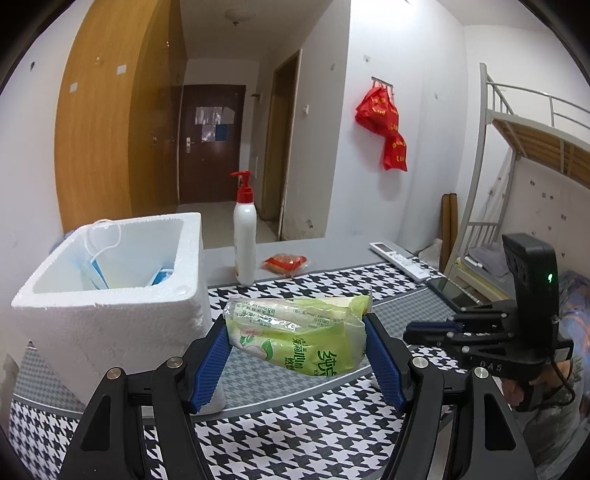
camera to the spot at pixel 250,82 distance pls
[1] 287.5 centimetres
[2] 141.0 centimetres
1
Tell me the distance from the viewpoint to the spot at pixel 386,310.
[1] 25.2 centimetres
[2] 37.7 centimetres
2
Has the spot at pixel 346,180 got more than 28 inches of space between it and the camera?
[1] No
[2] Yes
2
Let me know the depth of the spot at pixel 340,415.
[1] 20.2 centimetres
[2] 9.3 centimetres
1
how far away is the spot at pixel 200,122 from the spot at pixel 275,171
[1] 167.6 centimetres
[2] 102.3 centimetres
1
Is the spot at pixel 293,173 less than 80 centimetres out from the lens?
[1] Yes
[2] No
2
